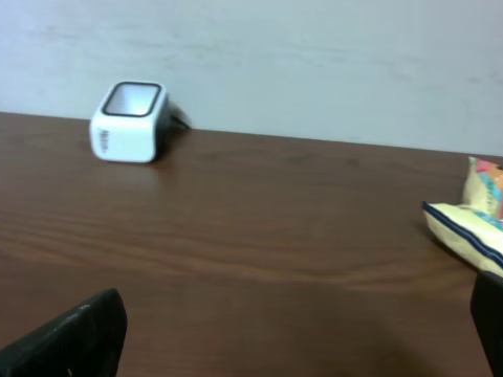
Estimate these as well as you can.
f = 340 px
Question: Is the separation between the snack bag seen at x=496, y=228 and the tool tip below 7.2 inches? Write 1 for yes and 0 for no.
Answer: 0

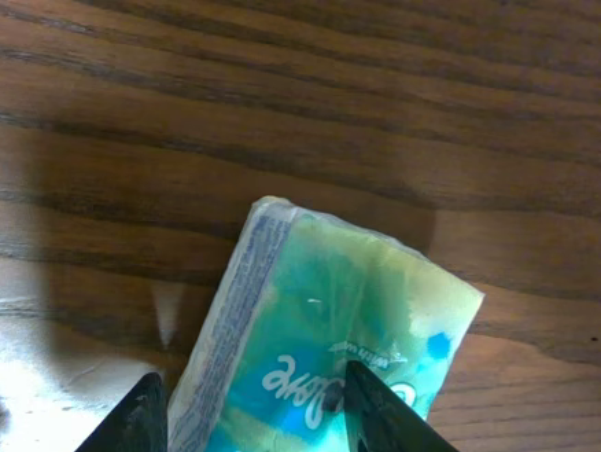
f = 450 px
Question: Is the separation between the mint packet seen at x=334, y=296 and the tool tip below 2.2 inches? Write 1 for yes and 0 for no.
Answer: 1

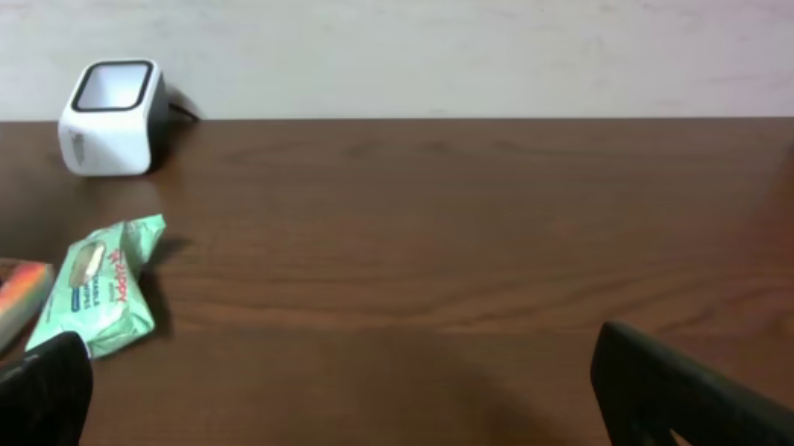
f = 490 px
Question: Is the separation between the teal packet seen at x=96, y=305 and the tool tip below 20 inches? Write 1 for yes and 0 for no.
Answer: 1

